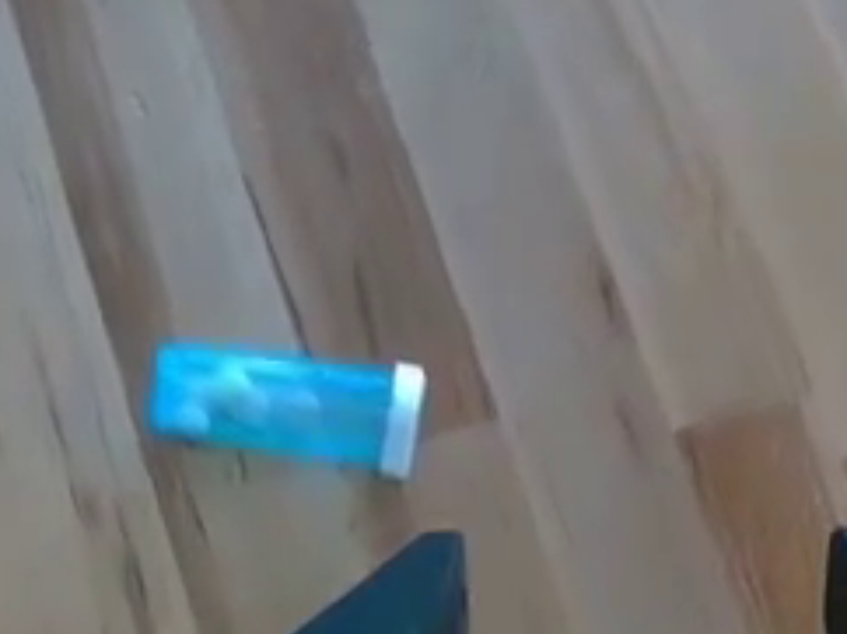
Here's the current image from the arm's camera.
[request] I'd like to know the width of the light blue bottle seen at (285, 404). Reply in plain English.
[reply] I'd say 25 mm.
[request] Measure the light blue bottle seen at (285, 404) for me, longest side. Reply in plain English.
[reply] 64 mm end to end.
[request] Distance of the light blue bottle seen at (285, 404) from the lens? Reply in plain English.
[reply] 273 mm, roughly.
